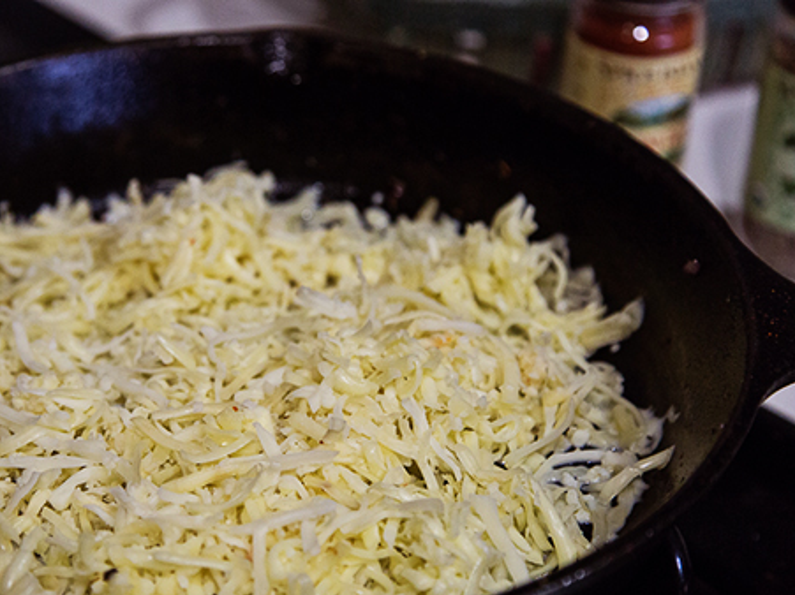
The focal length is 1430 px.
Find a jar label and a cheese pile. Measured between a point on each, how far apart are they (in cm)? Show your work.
Jar label: at (635, 90), depth ≈ 46.9 cm
Cheese pile: at (235, 412), depth ≈ 37.8 cm
Gap in the image plane ≈ 16.6 cm
Depth gap = 46.9 - 37.8 = 9.1 cm
Distance = √(gap in the image plane² + depth gap²) = √(16.6² + 9.1²) = 18.9 cm
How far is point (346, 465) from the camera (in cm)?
37.1
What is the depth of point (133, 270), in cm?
44.8
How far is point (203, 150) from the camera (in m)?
0.49
